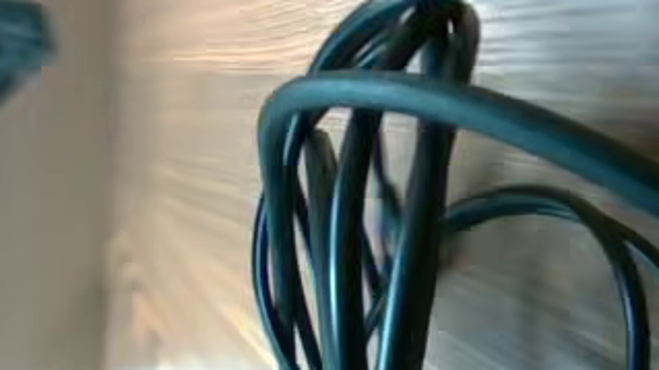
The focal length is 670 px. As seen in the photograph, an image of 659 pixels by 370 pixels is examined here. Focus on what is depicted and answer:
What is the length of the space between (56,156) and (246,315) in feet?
1.842

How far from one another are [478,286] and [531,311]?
23mm

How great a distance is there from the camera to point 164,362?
56.3 centimetres

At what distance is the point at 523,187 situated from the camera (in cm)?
16.8

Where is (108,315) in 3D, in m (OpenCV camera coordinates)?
(-0.275, 0.163, 0.842)

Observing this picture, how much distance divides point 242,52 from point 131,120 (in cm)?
34.6

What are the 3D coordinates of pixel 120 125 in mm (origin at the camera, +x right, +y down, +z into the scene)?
(-231, -66, 768)

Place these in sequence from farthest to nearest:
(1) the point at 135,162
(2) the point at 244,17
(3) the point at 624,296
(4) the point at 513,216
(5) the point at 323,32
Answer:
(1) the point at 135,162
(2) the point at 244,17
(5) the point at 323,32
(4) the point at 513,216
(3) the point at 624,296

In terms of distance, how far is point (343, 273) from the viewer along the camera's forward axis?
83 mm

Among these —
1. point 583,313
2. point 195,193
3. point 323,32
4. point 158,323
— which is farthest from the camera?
point 158,323

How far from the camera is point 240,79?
0.394 meters

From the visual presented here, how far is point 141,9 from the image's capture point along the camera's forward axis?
0.663 m

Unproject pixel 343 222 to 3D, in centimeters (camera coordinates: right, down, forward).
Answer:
(0.2, 0.5, 8.5)

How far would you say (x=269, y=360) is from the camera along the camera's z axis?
34.0 cm

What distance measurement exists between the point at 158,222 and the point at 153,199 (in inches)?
1.09

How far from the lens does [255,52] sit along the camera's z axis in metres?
0.373

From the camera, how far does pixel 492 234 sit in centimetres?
18.8

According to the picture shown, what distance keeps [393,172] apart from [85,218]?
0.719 metres

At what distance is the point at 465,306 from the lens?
198mm

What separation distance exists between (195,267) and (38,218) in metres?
0.457

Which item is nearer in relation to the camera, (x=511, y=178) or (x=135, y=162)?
(x=511, y=178)

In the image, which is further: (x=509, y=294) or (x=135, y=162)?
(x=135, y=162)
